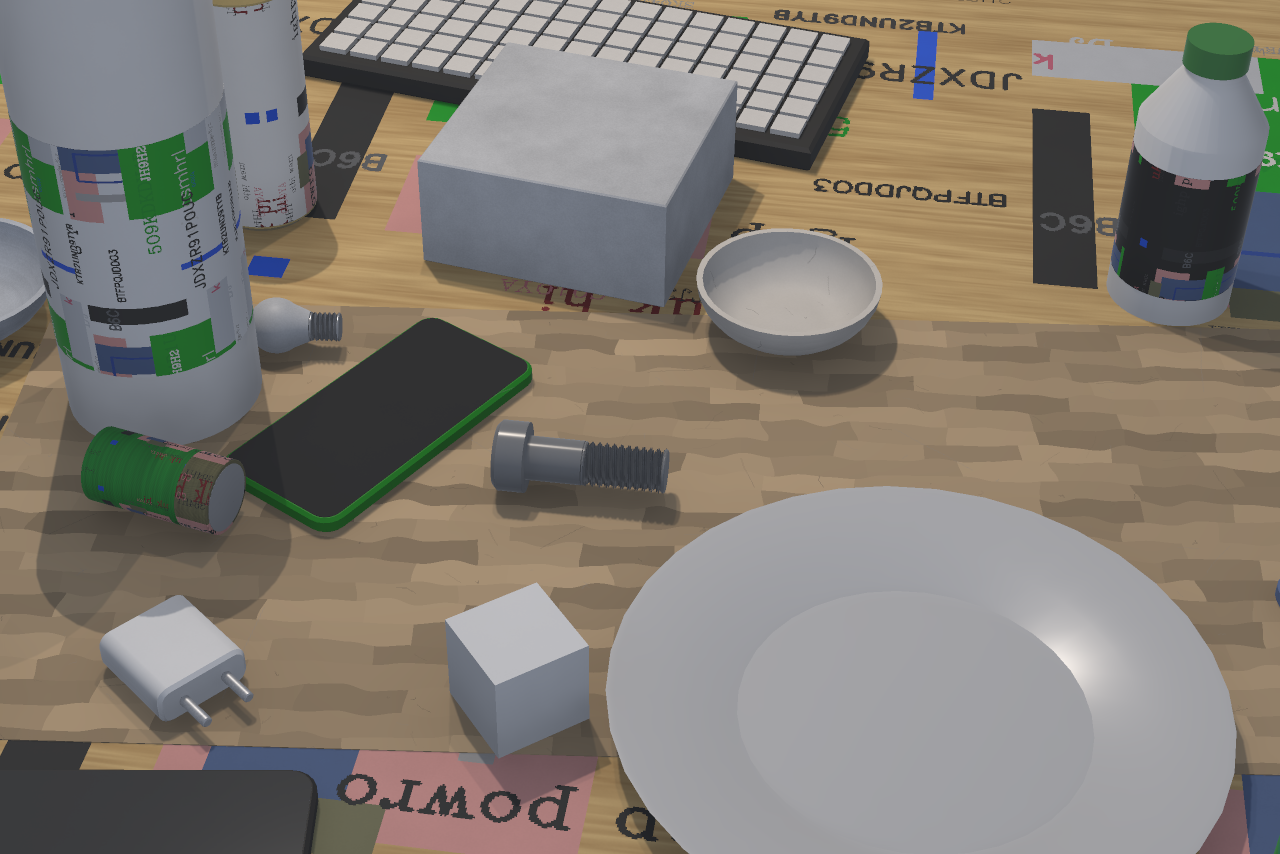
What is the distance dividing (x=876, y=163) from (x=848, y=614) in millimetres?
353

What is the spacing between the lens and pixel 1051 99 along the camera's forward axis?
1.173 metres

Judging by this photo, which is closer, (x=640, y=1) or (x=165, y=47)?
(x=165, y=47)

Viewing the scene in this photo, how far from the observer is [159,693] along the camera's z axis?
789 mm

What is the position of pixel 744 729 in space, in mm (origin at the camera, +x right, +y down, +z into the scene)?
(40, 116, 795)

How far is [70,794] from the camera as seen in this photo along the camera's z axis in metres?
0.761

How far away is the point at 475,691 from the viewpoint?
785mm

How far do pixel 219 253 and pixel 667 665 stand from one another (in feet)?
0.871

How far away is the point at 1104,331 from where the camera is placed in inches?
39.46

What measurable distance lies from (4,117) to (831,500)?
0.546 metres

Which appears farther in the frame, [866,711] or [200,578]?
[200,578]

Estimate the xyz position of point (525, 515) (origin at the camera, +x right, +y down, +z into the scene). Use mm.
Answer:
(-49, 38, 894)

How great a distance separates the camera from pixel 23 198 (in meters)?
1.083

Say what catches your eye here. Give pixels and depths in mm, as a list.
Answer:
- bottle (1190, 184): 957 mm
- keyboard (471, 33): 1196 mm

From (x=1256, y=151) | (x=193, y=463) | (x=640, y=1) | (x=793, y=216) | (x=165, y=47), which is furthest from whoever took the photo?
(x=640, y=1)

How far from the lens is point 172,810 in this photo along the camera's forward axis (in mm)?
756

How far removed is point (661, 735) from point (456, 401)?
0.226 m

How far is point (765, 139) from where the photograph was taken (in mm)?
1110
